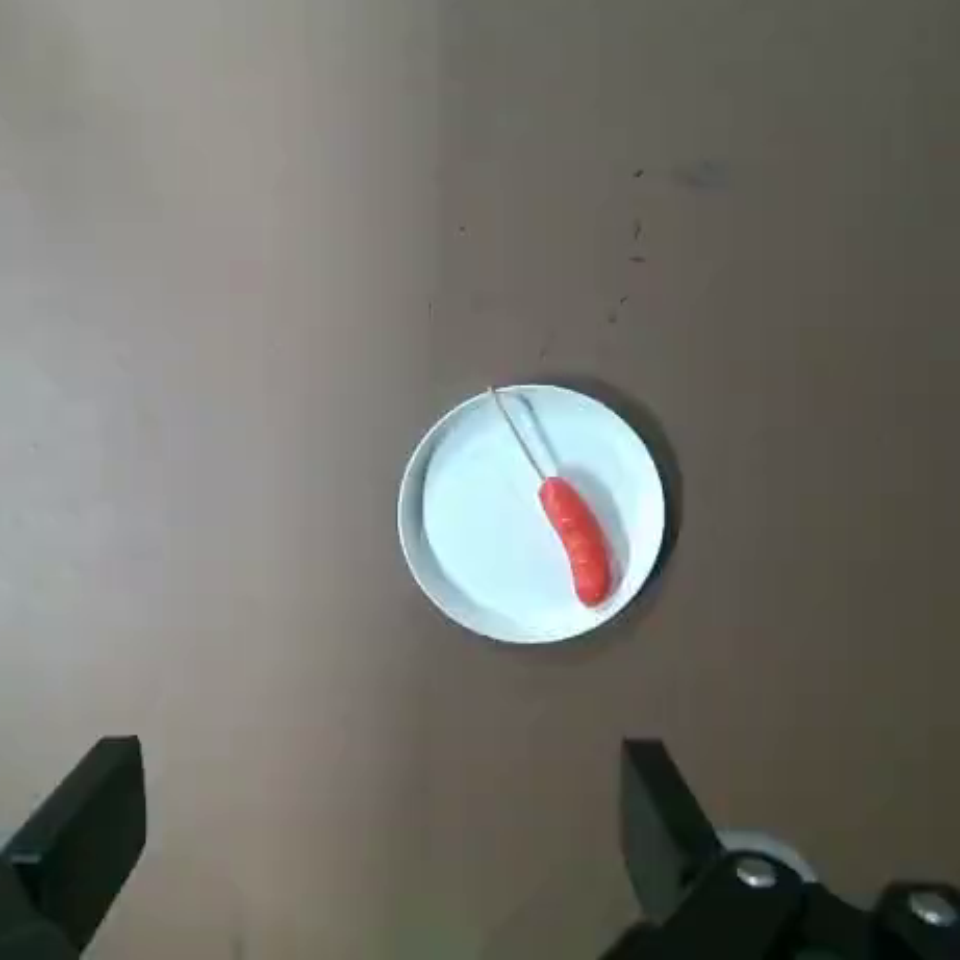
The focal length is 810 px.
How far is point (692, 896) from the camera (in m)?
0.093
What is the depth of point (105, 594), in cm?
61.2
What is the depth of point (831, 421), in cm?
54.6
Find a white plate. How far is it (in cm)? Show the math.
Location: (482, 548)
Edge pixels: (398, 514), (663, 514)
Apparent size = 663 - 398 = 265 px
Real size ≈ 18.3 cm
Depth = focal length × real size / apparent size = 810 × 18.3 / 265 = 55.9 cm
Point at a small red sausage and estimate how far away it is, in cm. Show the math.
Location: (565, 507)
Edge pixels: (555, 477), (603, 599)
Apparent size = √((603 - 555)² + (599 - 477)²) = 131 px
Real size ≈ 9.2 cm
Depth = focal length × real size / apparent size = 810 × 9.2 / 131 = 56.9 cm
